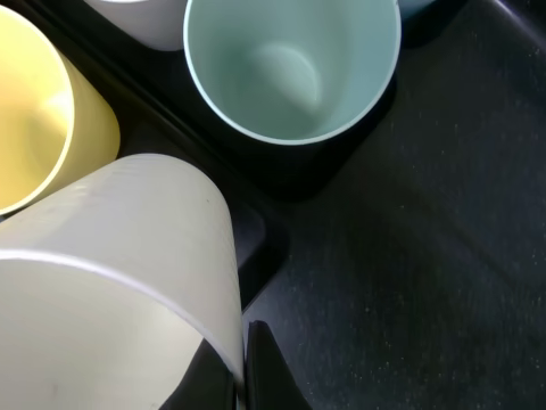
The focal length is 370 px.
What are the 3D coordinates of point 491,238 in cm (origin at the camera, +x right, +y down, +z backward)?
(13.2, 2.0, -23.6)

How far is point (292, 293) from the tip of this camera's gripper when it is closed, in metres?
0.136

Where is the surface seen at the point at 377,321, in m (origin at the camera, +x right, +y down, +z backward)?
(0.064, 0.073, -0.236)

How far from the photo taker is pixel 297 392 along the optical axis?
66 millimetres

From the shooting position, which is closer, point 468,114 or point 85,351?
point 85,351

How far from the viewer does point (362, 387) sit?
24.0 cm

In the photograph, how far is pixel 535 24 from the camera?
223 millimetres

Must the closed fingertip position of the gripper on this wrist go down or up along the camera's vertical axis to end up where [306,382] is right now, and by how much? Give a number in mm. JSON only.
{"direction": "down", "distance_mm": 82}

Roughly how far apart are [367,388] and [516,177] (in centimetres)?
15.8

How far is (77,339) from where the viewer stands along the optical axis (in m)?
0.107

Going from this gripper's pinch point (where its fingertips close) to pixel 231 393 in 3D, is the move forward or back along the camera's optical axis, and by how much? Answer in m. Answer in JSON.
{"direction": "back", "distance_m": 0.030}

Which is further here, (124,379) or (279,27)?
(279,27)

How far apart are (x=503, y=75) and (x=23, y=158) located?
26.8 centimetres

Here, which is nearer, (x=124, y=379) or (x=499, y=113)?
(x=124, y=379)

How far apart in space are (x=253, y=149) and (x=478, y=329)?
180 millimetres

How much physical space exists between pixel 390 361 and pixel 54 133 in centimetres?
24.2

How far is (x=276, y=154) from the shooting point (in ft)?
0.716

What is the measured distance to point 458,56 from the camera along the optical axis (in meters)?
0.222

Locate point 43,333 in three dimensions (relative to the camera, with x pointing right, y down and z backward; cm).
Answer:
(-6.7, 3.7, -10.2)

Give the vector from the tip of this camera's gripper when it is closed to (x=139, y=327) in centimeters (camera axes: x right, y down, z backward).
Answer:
(-3.3, 0.7, -1.3)

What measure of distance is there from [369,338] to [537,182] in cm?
13.7

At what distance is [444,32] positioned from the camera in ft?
0.720

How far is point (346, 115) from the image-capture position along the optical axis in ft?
0.547

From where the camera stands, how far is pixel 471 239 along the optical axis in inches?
9.27

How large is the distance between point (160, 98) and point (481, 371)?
0.261 meters
